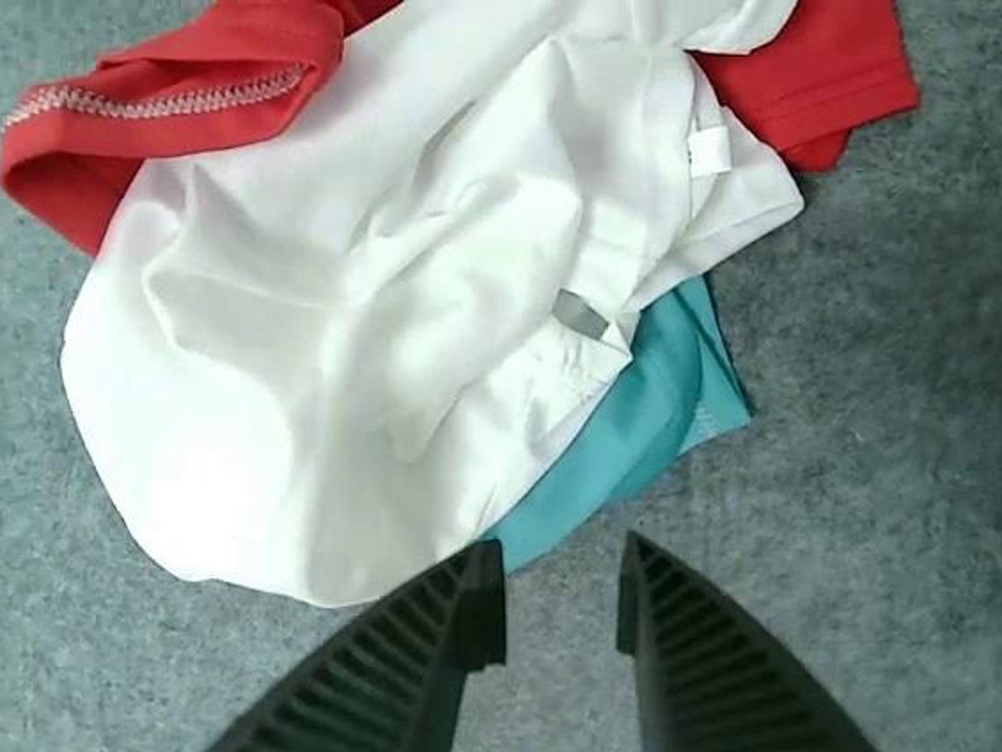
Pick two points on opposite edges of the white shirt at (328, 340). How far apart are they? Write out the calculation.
True size ≈ 21.0 cm
Edge pixels: (103, 480), (715, 100)
Size in the image = √((715 - 103)² + (480 - 100)²) = 720 px
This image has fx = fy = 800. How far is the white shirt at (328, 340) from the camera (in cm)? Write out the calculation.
Depth = focal length × true size / size in the image = 800 × 21.0 / 720 = 23.3 cm
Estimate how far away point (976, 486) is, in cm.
26.1
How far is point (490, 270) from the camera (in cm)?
23.6
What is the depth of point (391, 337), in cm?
23.3
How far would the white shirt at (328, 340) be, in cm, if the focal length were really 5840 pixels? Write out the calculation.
Depth = focal length × true size / size in the image = 5840 × 21.0 / 720 = 170.3 cm
